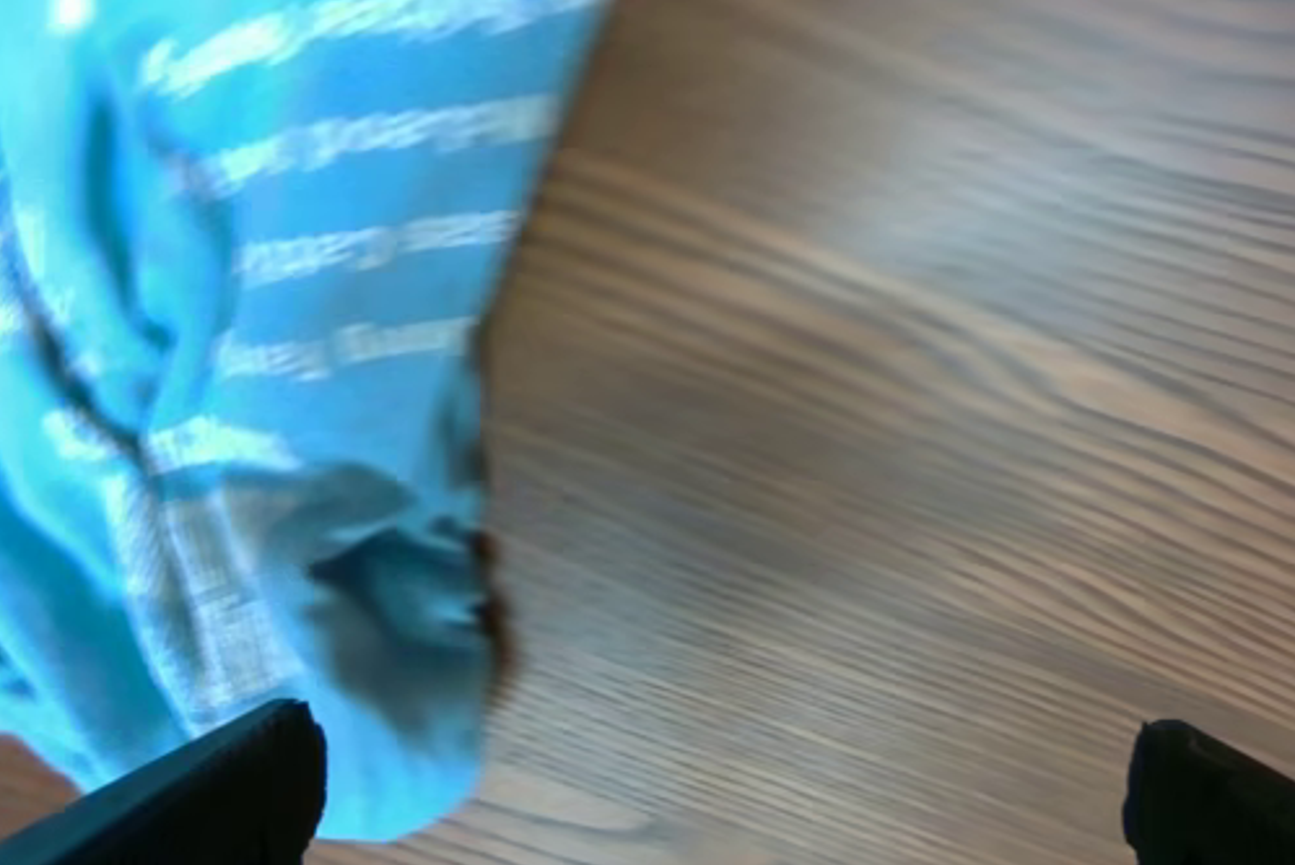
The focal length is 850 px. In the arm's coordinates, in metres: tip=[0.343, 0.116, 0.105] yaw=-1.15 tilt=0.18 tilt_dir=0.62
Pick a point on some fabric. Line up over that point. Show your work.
Fabric: pixel (219, 172)
Spot straight below the gripper: (745, 462)
Offset right in the picture ≈ -0.104 m
Offset up in the picture ≈ 0.065 m
Picture right, in the arm's axes = (cos(yaw), sin(yaw)) = (cos(-1.15), sin(-1.15)) = (0.408, -0.913)
Picture up, in the arm's axes = (-sin(yaw), cos(yaw)) = (0.913, 0.408)
Move = offset right · picture right + offset up · picture up = -0.104 · (0.408, -0.913) + 0.065 · (0.913, 0.408) = (0.017, 0.121) m
Goal = tip + move = (0.343, 0.116) + (0.017, 0.121) = (0.360, 0.237) m
Distance to move = √(0.017² + 0.121²) = 0.122 m
Lined up before the move (within 0.02 m)? 0.122 ≥ 0.02, so no
